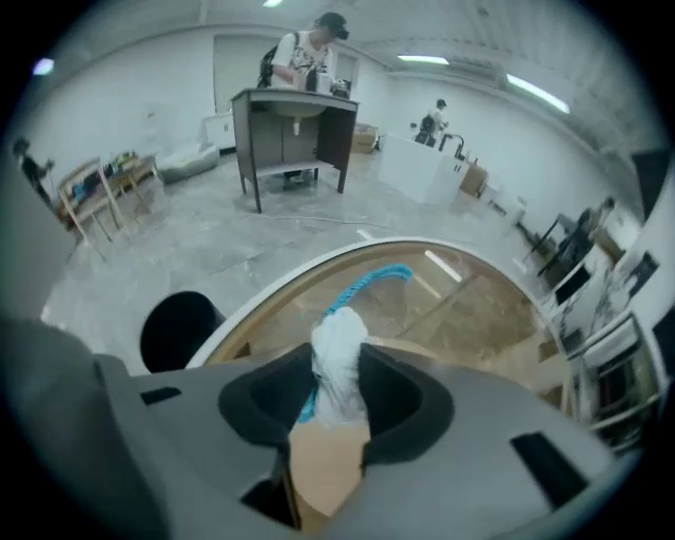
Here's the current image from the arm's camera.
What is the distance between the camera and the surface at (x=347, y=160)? 110.4 cm.
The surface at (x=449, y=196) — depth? 185.1 cm.
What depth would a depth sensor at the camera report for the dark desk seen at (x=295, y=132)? 87.2 cm.
